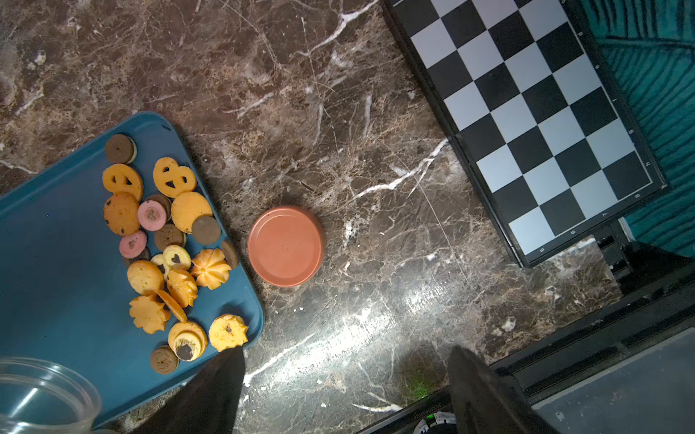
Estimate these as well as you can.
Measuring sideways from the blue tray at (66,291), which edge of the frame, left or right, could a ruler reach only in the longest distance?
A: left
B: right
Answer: B
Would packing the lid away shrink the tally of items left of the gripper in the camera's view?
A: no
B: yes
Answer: B
